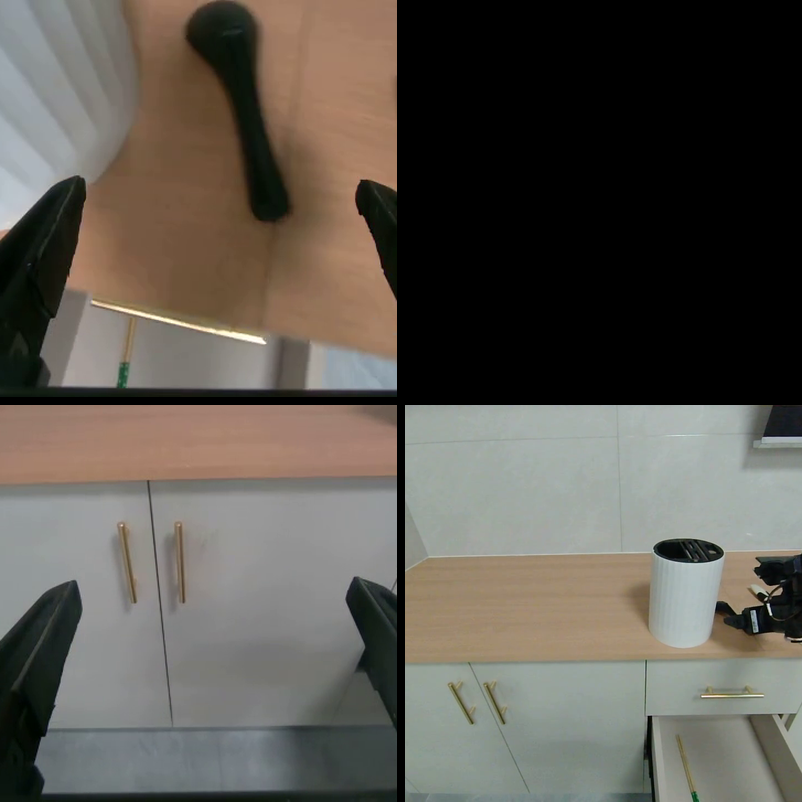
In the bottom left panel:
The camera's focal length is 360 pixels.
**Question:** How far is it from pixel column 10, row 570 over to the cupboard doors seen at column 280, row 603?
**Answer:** roughly 38.4 cm

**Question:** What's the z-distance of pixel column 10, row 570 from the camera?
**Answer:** roughly 48.6 cm

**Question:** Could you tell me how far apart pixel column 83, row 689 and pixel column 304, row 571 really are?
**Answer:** roughly 46.5 cm

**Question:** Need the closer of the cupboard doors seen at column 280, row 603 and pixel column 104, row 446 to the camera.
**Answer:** pixel column 104, row 446

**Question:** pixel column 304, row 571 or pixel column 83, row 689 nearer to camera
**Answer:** pixel column 304, row 571

